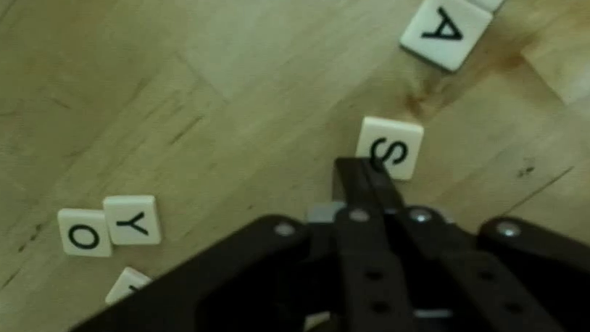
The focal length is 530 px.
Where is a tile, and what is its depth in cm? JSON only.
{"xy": [450, 21], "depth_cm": 15.0}
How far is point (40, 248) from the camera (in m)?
0.206
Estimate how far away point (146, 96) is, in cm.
17.4
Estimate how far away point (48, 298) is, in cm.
21.6
